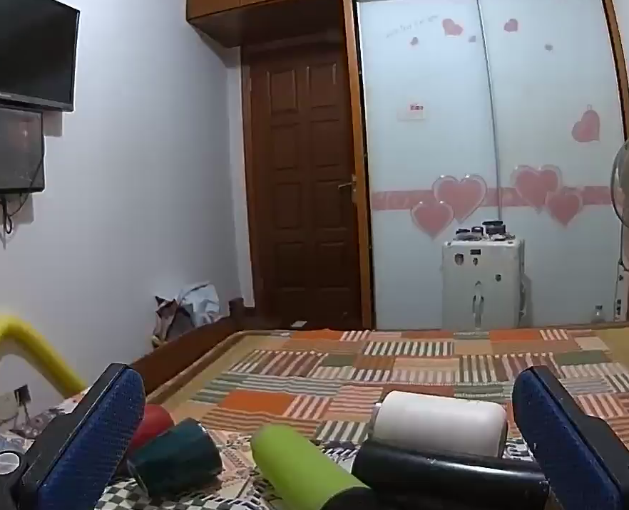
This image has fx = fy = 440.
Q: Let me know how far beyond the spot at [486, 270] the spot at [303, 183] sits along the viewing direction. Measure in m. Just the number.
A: 1.18
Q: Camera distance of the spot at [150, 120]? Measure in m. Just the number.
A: 2.10
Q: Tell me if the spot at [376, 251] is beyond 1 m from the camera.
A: Yes
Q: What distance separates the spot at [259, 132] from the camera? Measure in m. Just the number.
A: 3.05
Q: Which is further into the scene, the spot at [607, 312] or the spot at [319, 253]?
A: spot at [319, 253]
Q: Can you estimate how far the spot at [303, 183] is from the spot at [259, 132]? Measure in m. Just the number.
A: 0.50
